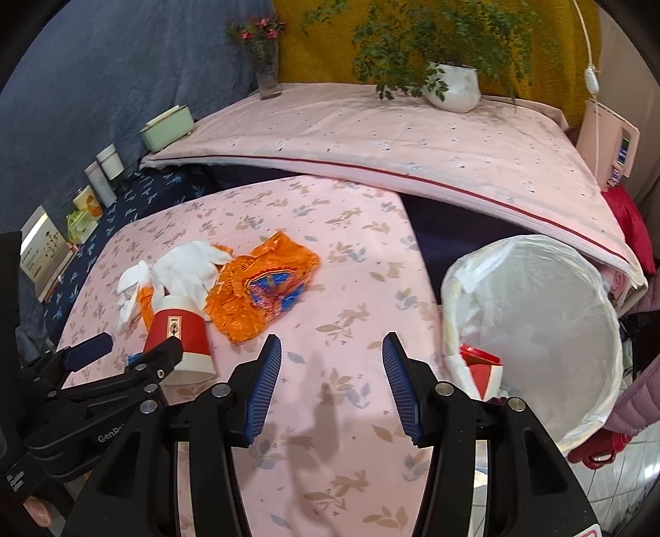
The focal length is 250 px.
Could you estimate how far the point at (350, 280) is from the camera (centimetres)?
Close to 27.4 cm.
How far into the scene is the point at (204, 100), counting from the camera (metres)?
Maybe 0.823 m.
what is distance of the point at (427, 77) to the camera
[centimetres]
It's 47.0 cm away.
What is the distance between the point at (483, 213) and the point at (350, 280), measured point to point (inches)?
My estimate is 8.6 in.
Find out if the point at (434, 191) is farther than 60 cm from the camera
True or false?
false
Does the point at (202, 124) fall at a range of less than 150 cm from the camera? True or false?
true
